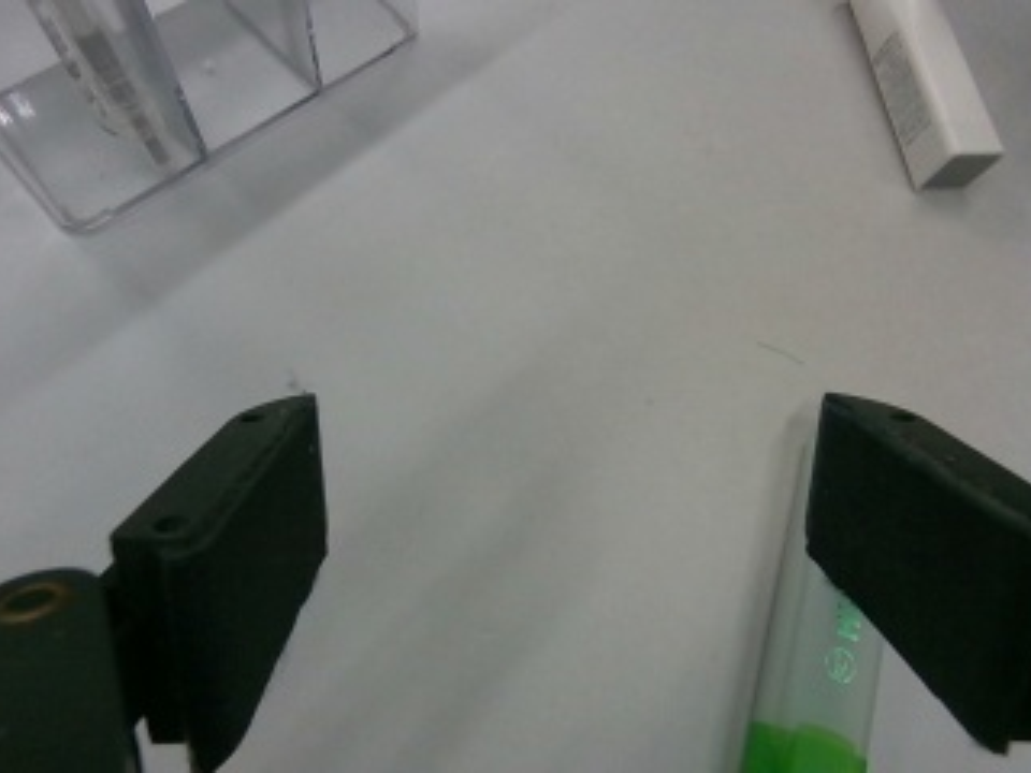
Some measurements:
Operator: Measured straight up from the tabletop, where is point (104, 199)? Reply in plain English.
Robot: It's 0.0 centimeters up.
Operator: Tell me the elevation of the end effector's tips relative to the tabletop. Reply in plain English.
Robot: The tips are 6.7 centimeters up.
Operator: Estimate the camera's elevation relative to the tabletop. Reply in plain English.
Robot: The camera is at 17.3 centimeters.
